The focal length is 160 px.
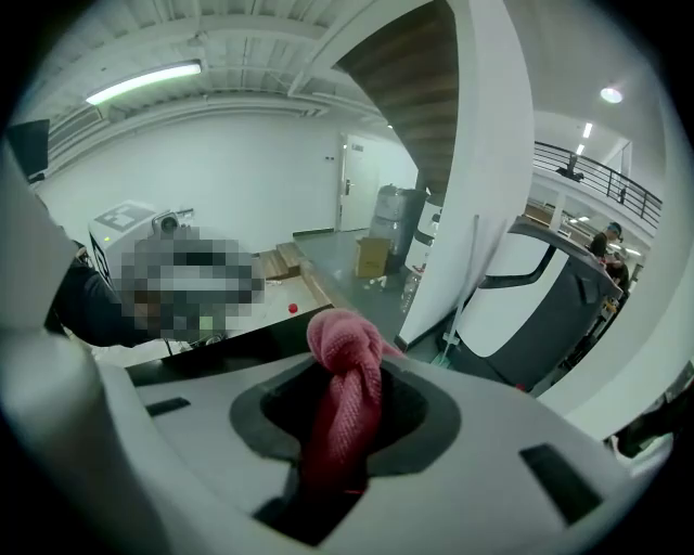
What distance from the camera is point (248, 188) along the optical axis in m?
2.342

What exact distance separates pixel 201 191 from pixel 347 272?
2.670 metres

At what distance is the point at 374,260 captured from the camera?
192.9 centimetres

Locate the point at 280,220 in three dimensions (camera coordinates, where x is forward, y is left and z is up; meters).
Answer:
(2.903, 1.192, 1.038)

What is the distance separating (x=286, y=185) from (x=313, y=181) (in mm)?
531

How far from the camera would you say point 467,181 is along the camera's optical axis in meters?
0.565

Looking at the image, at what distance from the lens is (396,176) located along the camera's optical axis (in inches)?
142.47

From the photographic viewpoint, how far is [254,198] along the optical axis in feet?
8.126

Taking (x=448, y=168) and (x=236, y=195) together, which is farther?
(x=236, y=195)

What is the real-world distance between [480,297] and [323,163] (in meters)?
3.230

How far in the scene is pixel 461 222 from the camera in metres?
0.691

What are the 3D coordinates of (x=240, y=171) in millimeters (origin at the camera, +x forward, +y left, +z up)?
(2145, 1676, 1687)

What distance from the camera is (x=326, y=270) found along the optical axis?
7.213ft

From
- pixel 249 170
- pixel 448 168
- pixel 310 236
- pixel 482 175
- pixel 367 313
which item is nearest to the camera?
pixel 482 175

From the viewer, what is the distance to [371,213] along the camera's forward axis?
151.51 inches

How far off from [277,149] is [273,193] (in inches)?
30.54

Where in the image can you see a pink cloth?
(345,349)

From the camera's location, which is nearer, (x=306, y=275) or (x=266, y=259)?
(x=306, y=275)
